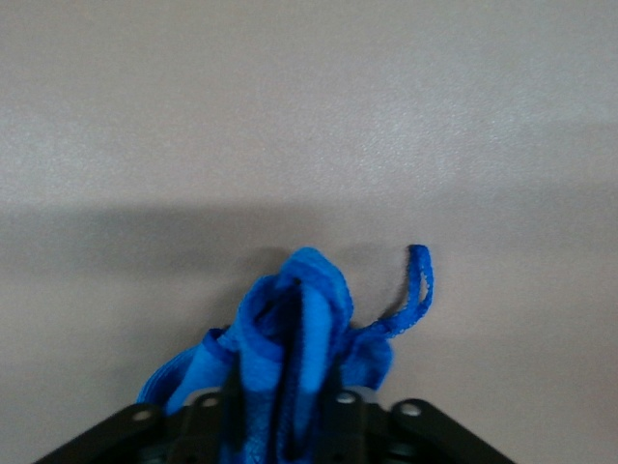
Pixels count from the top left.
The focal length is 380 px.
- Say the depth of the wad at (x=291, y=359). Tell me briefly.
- The distance between the lens and the wad at (x=291, y=359) is 12.4 cm.
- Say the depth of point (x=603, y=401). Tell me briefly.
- The distance between the lens and point (x=603, y=401) is 16.6 cm.
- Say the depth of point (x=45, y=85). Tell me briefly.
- The distance between the lens and point (x=45, y=85) is 14.2 cm.
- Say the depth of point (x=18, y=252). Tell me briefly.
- The distance between the lens and point (x=18, y=252) is 14.9 cm.
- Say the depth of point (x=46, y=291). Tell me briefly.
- The distance between the lens and point (x=46, y=291) is 15.2 cm.
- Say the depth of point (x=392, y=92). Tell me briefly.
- The distance between the lens and point (x=392, y=92) is 14.7 cm.
